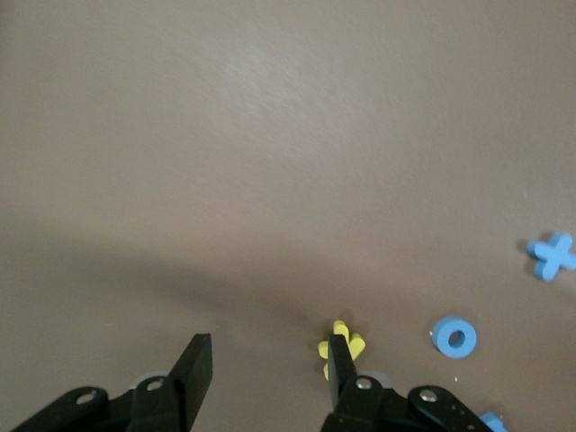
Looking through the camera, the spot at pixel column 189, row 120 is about 204 mm away.
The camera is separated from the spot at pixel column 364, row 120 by 206 mm.
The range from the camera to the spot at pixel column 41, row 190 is 207 mm.
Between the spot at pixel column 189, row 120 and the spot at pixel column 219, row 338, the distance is 135 mm.
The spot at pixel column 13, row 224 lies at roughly 209 mm from the camera.
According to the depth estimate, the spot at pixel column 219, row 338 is 218 mm from the camera.
